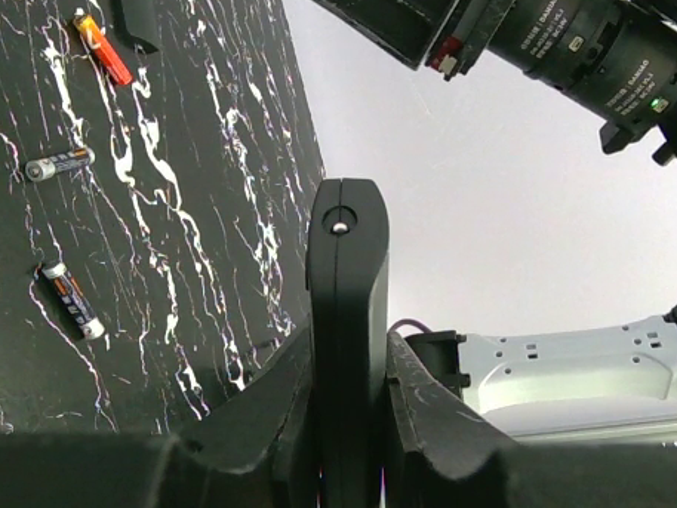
### Could you estimate how far the spot at (502, 342) is from the camera? Tell me briefly.
The depth at the spot at (502, 342) is 0.538 m.

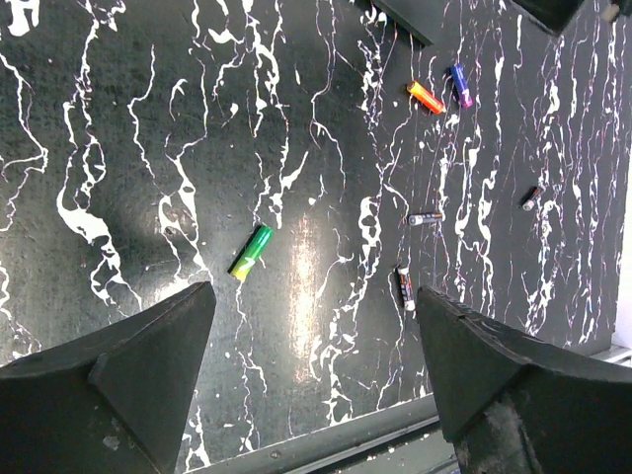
### Could you estimate how far the spot at (466, 173) is from the camera? Tell me briefly.
The depth at the spot at (466, 173) is 0.411 m.

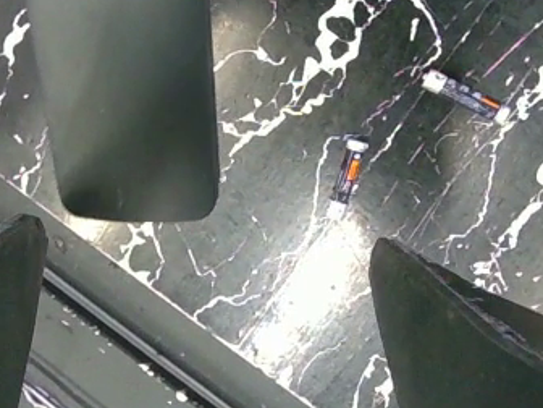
### Could you estimate how far the spot at (54, 81) is from the camera? Tell me briefly.
The depth at the spot at (54, 81) is 0.130 m.

